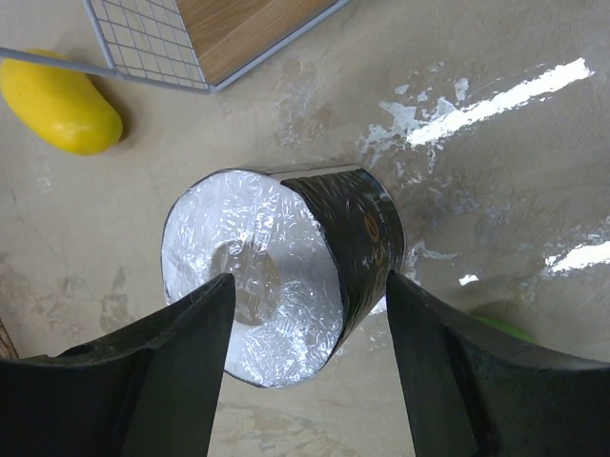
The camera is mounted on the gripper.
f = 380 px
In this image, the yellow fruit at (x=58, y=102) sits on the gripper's left.
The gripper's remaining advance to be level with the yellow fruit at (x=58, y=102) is 0.180 m.
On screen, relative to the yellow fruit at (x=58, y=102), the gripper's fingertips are lower.
